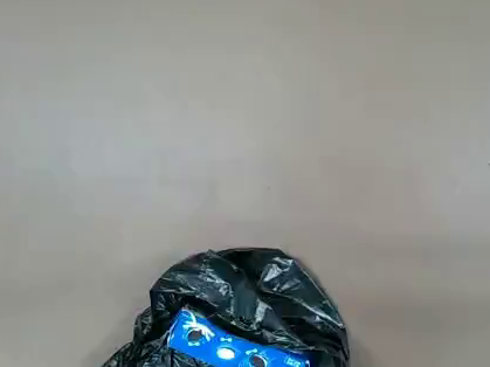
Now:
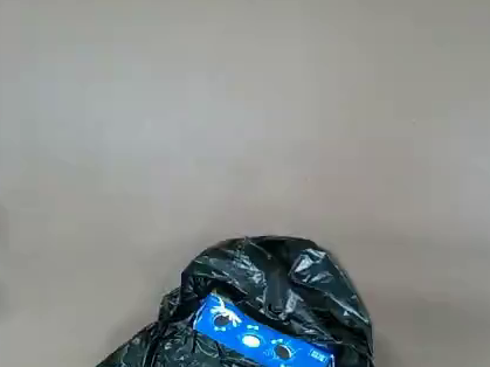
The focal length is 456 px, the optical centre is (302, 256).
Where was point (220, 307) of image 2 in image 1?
[192, 323]
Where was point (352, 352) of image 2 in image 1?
[328, 357]
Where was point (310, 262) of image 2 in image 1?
[278, 270]
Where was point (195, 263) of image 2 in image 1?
[162, 280]
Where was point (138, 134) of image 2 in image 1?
[100, 159]
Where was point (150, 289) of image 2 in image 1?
[124, 312]
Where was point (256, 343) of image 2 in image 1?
[231, 355]
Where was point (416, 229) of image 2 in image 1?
[382, 230]
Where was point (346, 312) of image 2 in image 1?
[318, 317]
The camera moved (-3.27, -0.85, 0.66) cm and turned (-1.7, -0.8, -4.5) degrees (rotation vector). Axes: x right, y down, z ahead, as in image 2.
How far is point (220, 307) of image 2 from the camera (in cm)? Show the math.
In image 1: (192, 323)
Lens distortion: small
With the camera's turn undone = (192, 323) rotated by (1.7, 0.8, 4.5) degrees = (195, 301)
Disparity in x = 195 − 220 = -25 px
Pixels from centre = 195 − 302 = -107 px
Depth = (focal length × move right − pixels from centre × move ahead) / disparity = (456 × (-3.27) − (-107) × 0.66) / (-25) = (-1491.12 − (-70.62)) / (-25) = -1420.5 / (-25) = 56.8 cm
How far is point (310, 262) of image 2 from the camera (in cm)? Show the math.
In image 1: (278, 270)
Lens distortion: small
With the camera's turn undone = (278, 270) rotated by (1.7, 0.8, 4.5) degrees = (284, 255)
Disparity in x = 284 − 310 = -26 px
Pixels from centre = 284 − 302 = -18 px
Depth = (focal length × move right − pixels from centre × move ahead) / disparity = (456 × (-3.27) − (-18) × 0.66) / (-26) = (-1491.12 − (-11.88)) / (-26) = -1479.24 / (-26) = 56.9 cm
